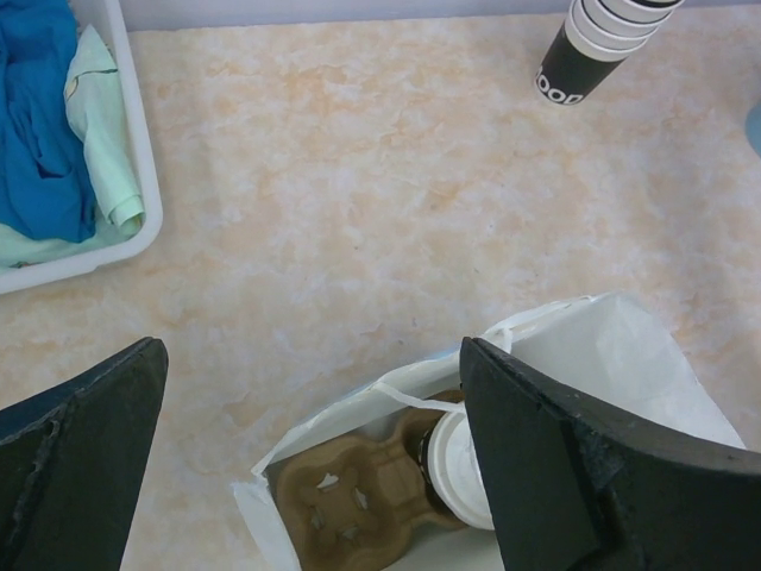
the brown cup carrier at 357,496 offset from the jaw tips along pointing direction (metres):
0.071
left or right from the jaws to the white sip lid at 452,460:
right
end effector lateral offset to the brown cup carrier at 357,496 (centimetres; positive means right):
+4.1
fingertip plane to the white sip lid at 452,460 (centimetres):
5.3
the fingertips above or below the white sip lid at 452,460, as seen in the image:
above
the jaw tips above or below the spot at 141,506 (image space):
above
